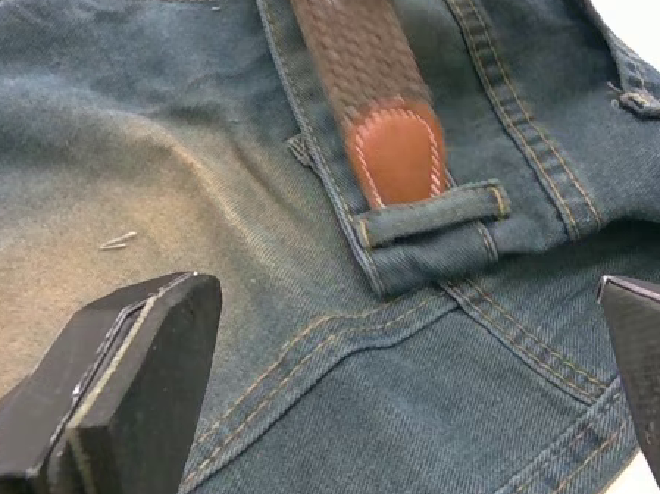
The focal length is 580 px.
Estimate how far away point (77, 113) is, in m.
0.21
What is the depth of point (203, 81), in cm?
22.7
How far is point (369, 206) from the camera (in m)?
0.20
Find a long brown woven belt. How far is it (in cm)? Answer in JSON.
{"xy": [378, 96], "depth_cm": 20.1}
